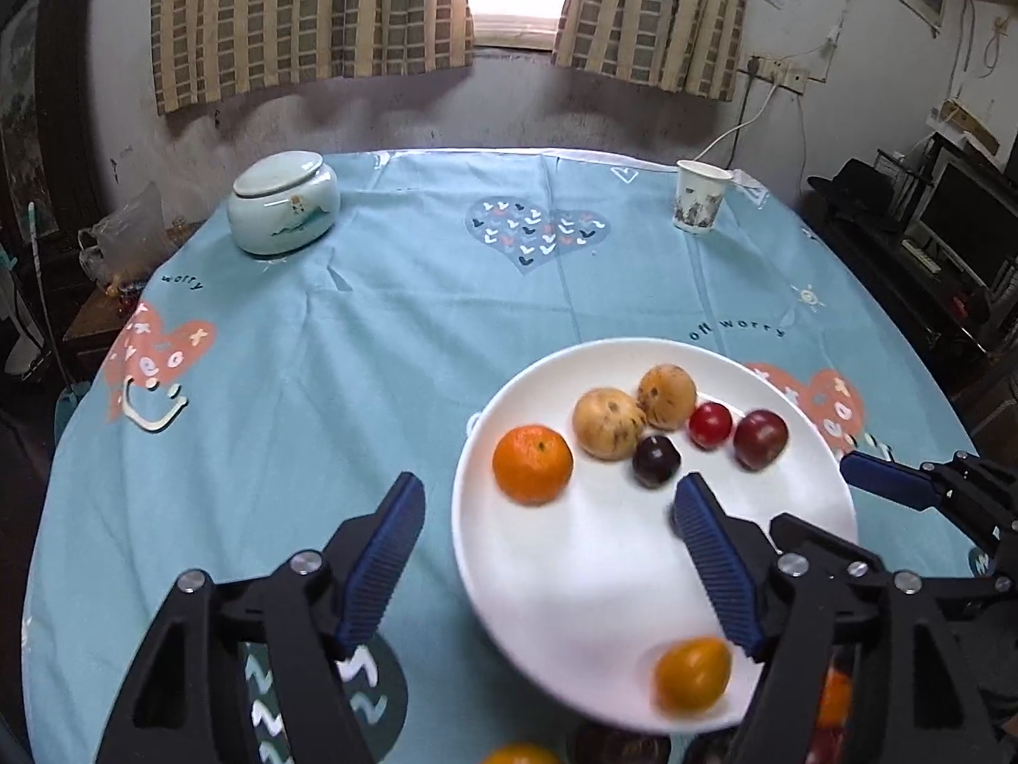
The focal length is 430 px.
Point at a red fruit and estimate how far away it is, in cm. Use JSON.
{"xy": [710, 424], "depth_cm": 27.0}
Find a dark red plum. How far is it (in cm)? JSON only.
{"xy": [761, 439], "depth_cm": 25.7}
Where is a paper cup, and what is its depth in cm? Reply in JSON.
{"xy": [700, 204], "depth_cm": 49.0}
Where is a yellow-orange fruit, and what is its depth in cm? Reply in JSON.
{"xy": [692, 673], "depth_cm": 14.6}
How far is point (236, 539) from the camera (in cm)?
19.6
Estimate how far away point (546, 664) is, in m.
0.166
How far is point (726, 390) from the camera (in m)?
0.303
